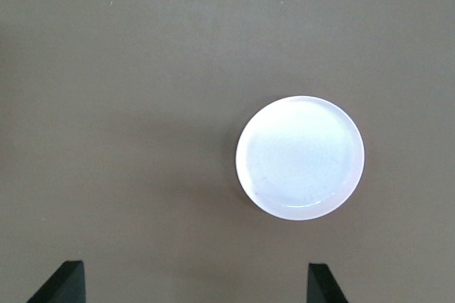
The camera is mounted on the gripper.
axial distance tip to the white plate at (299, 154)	39.9 centimeters.
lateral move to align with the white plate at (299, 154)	12.5 centimeters right.
